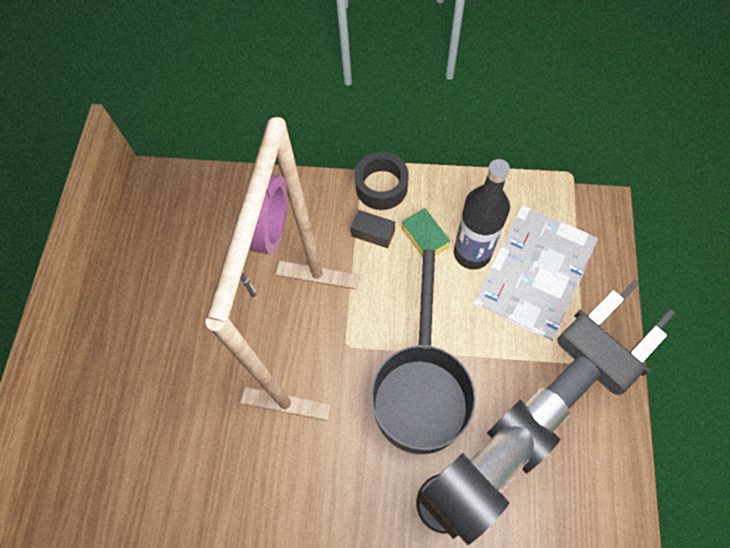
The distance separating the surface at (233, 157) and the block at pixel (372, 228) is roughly 114.3 centimetres.
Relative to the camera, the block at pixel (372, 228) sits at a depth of 115.9 centimetres.
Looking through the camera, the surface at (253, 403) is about 106.5 centimetres away.
